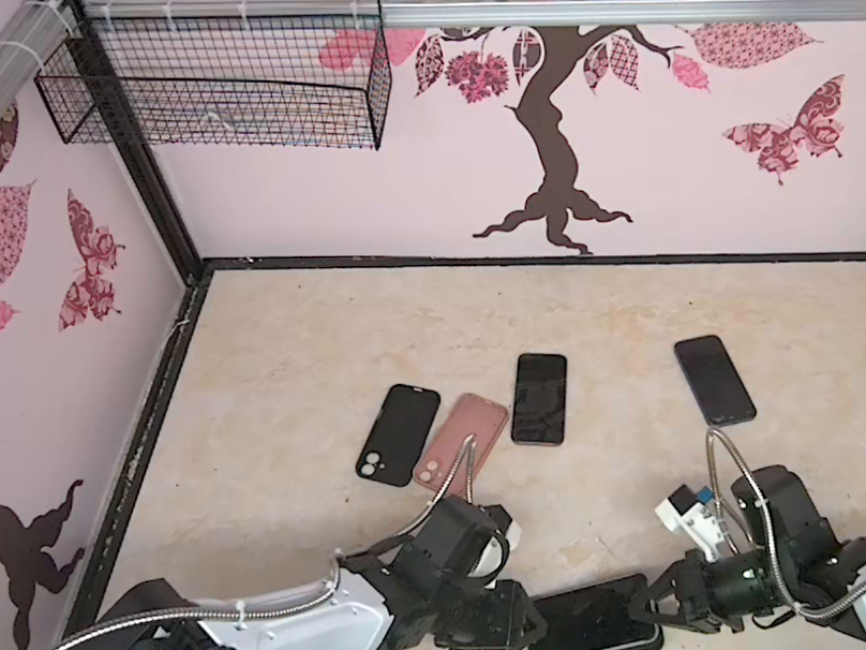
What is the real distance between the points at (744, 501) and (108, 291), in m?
0.857
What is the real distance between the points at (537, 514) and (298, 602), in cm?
44.8
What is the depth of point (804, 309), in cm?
118.2
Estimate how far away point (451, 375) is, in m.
1.095
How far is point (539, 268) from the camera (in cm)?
123.7
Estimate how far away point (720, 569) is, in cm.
77.2
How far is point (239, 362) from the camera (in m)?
1.111
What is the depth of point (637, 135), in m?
1.128
